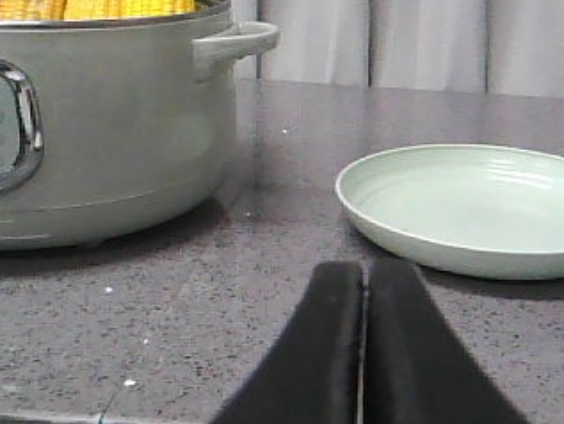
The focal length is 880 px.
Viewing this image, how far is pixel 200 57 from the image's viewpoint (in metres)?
0.51

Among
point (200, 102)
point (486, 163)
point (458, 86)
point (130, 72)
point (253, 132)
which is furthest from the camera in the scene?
point (458, 86)

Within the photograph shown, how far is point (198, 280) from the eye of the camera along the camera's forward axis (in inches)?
19.49

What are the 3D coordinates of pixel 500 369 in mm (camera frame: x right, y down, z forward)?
(100, 72, 409)

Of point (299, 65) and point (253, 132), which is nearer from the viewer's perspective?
point (253, 132)

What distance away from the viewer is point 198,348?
0.43 m

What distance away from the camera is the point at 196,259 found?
0.52 m

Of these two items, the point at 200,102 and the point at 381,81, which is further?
the point at 381,81

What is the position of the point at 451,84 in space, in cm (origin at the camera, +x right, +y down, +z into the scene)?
(18.3, -13.7, 94.4)

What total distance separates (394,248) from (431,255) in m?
0.03

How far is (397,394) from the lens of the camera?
87 millimetres

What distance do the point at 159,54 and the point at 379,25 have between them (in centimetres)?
50.0

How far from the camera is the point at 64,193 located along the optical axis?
1.585 feet

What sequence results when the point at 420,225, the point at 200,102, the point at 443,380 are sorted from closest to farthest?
the point at 443,380 < the point at 200,102 < the point at 420,225

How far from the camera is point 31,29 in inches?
17.88

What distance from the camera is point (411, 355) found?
93mm

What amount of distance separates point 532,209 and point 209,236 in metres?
0.21

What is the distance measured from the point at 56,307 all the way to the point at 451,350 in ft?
1.29

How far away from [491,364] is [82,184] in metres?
0.23

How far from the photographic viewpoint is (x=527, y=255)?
18.08 inches

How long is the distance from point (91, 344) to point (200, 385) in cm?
6.3

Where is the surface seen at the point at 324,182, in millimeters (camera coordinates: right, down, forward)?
(31, -21, 648)

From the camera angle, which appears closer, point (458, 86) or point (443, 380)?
point (443, 380)
